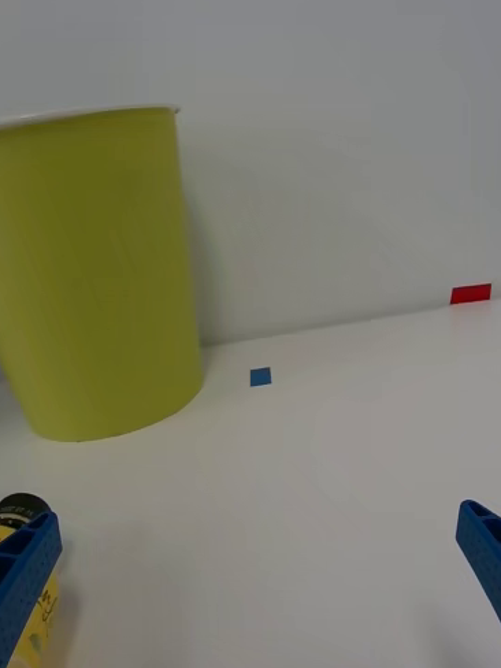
Operator: Checking: how far is the surface at (310, 644) from my camera right now?
(a) 21.6 centimetres
(b) 10.6 centimetres
(c) 5.2 centimetres
(d) 2.6 centimetres
Robot: (a)
Operator: Taking depth into account, what's the distance between the light green bin at (77, 286) and the surface at (236, 227)?
(a) 21.0 centimetres
(b) 10.2 centimetres
(c) 88.4 centimetres
(d) 43.1 centimetres
Robot: (a)
Operator: Need to know if the light green bin at (77, 286) is further from the camera than the surface at (214, 163).
(a) No
(b) Yes
Robot: (a)
Operator: Roughly how far is the surface at (214, 163) from the surface at (423, 310) in the actual scene?
(a) 13.6 centimetres
(b) 27.2 centimetres
(c) 3.4 centimetres
(d) 6.8 centimetres
Robot: (b)
Operator: does the surface at (423, 310) sit further than 120 centimetres away from the lens
(a) Yes
(b) No
Robot: (b)
